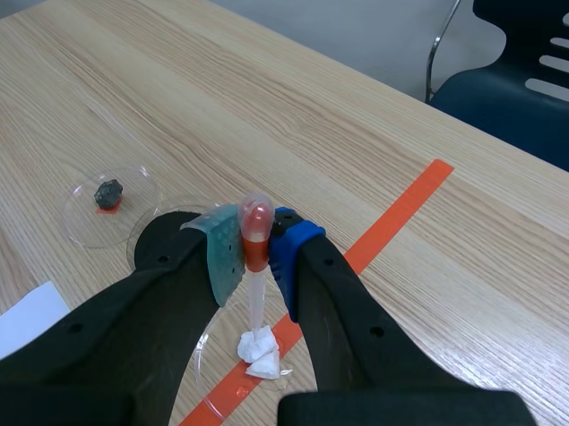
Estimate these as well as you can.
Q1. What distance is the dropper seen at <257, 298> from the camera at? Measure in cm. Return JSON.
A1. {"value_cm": 14.5}

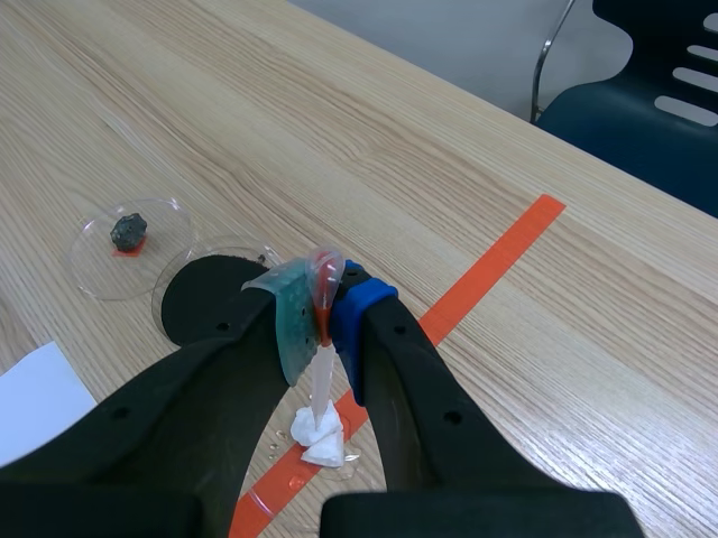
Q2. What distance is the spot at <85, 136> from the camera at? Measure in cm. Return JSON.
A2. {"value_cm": 39.6}

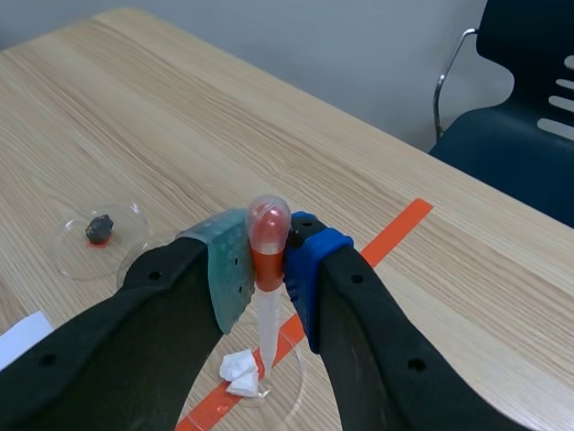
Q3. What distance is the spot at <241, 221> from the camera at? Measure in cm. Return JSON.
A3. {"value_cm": 11.2}

